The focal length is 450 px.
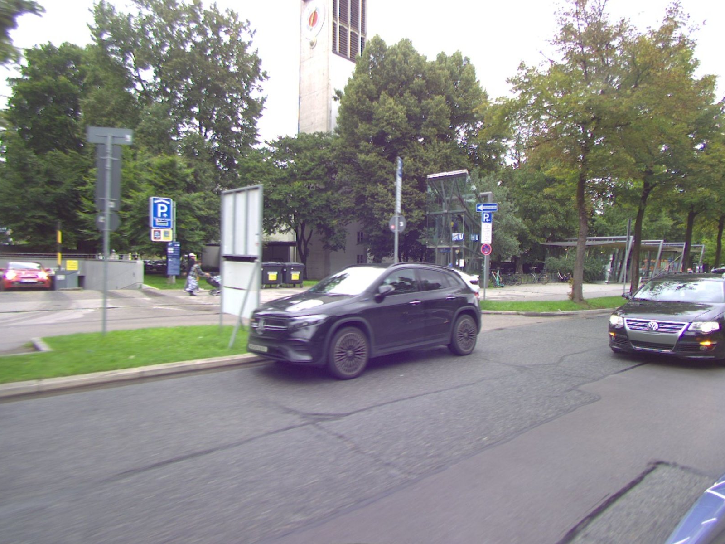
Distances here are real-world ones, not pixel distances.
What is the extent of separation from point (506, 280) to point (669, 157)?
1324cm

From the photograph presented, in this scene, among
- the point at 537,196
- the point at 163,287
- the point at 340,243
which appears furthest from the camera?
the point at 537,196

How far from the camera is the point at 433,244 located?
2773 centimetres

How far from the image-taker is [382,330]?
21.8ft

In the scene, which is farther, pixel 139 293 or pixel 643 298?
pixel 139 293

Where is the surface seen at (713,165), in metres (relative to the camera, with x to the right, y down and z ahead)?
(13.57, -3.98, 17.45)

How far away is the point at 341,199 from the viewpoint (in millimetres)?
35367

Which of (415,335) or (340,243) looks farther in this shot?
(340,243)

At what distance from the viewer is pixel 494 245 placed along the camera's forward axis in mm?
32990

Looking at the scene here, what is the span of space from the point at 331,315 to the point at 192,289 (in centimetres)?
1467

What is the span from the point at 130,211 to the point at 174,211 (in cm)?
255

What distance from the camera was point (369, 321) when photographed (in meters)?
6.44

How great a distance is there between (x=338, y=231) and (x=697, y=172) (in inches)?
900

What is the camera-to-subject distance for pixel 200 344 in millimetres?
7965

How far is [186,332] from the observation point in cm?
886

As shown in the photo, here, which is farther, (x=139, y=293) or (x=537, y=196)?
(x=537, y=196)

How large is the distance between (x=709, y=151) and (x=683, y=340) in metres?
14.4

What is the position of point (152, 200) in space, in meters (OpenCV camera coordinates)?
(-10.61, -3.48, 22.58)

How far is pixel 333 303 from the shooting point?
20.5 ft

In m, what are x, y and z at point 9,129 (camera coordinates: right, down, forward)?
(-5.58, -2.16, 7.04)

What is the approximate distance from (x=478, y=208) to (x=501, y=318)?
494cm

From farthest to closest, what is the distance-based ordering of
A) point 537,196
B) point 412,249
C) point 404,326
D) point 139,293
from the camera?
point 412,249
point 537,196
point 139,293
point 404,326

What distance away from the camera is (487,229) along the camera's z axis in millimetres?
27503
